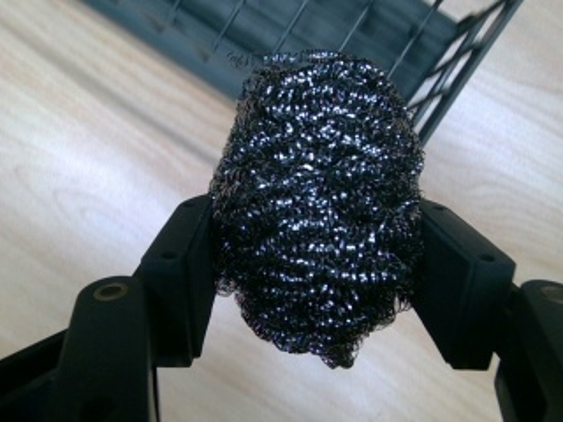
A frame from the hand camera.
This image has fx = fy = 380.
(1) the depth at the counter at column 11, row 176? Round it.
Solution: About 0.25m.
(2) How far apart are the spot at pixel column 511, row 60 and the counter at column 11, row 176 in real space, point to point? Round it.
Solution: My estimate is 0.32m.
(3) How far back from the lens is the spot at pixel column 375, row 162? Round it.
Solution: Looks like 0.07m.
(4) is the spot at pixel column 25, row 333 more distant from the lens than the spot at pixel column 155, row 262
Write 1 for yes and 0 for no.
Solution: 1
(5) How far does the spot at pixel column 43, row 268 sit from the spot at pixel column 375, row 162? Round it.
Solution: About 0.26m apart.
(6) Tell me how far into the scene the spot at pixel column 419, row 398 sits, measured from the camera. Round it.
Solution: The depth is 0.25m.
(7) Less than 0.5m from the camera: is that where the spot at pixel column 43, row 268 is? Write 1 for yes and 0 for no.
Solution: 1
